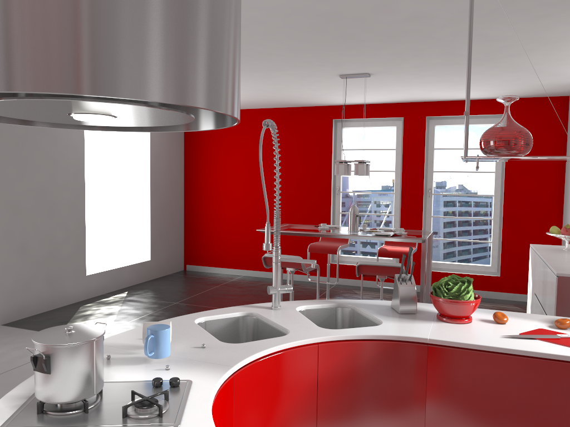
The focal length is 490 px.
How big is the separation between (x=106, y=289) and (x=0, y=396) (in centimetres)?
309

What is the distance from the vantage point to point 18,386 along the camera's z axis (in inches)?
59.2

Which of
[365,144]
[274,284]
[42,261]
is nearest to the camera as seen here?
[274,284]

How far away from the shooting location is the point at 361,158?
281 inches

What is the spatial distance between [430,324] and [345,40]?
2.43m

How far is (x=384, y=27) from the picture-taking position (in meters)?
3.47

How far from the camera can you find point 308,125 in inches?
286

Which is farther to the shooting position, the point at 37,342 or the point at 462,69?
the point at 462,69

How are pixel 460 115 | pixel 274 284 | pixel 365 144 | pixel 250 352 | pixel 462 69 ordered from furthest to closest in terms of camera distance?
pixel 365 144
pixel 460 115
pixel 462 69
pixel 274 284
pixel 250 352

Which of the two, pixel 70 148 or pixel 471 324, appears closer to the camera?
pixel 471 324

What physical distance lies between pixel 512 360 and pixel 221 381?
1.14m

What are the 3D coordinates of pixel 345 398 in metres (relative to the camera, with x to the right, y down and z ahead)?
(0.25, 0.78, 2.07)

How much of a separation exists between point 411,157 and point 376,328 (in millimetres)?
4964

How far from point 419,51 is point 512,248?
11.3 ft

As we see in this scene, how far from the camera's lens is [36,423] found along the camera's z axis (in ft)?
4.17

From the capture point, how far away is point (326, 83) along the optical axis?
552 cm

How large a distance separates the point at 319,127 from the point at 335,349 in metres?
5.48

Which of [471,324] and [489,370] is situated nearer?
[489,370]

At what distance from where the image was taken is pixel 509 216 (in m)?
6.37

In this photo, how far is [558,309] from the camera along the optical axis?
356 centimetres

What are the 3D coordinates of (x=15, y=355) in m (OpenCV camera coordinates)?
(-2.28, 1.21, 4.18)

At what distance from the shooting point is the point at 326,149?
7.19 metres

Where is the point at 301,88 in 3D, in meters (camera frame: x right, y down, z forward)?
(0.20, -1.48, 5.80)
